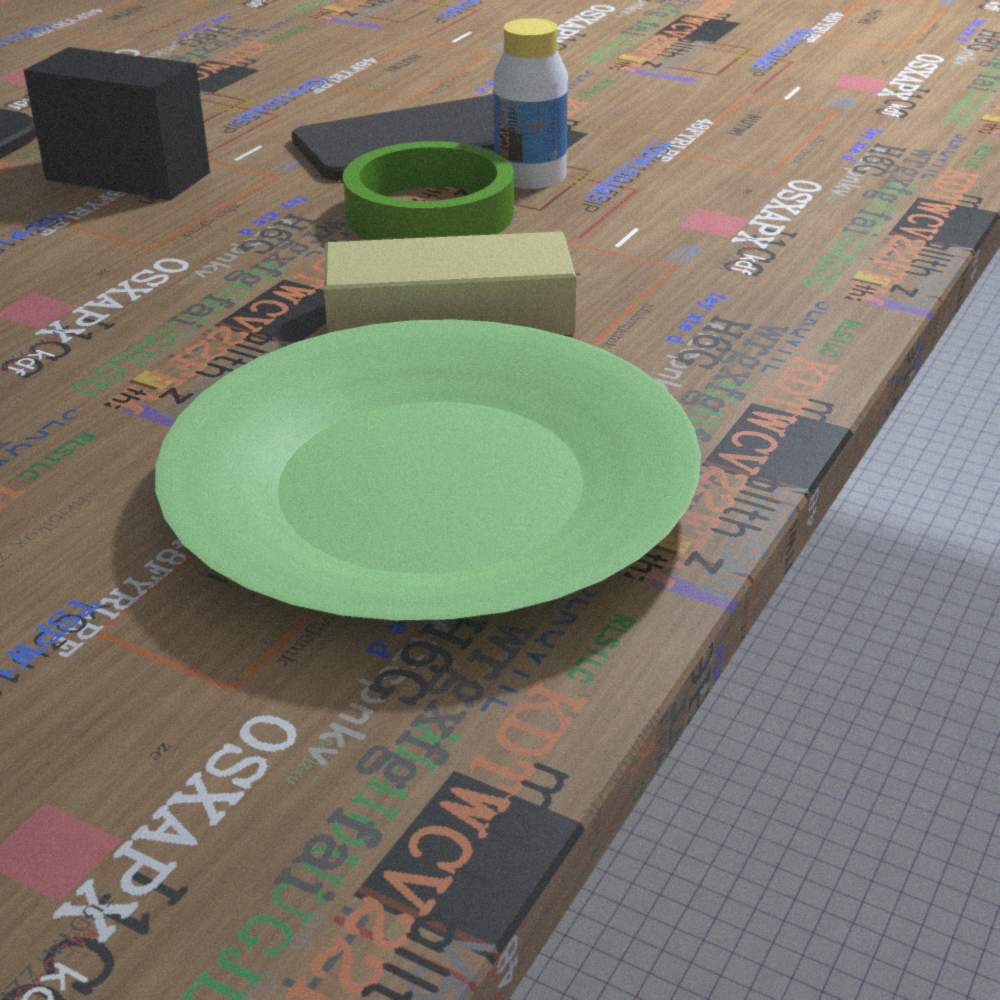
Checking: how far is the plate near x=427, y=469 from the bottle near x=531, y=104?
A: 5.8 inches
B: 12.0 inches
B

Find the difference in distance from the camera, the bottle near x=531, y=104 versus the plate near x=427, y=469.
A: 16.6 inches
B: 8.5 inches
B

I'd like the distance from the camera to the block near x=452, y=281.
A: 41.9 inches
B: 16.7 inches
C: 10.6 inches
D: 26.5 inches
D

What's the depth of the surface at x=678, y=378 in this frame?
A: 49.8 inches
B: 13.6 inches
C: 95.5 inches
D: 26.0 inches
D

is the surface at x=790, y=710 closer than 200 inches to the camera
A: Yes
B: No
A

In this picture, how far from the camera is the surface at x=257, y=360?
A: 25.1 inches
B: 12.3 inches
A

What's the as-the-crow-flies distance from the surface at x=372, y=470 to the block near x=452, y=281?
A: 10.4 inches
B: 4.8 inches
B

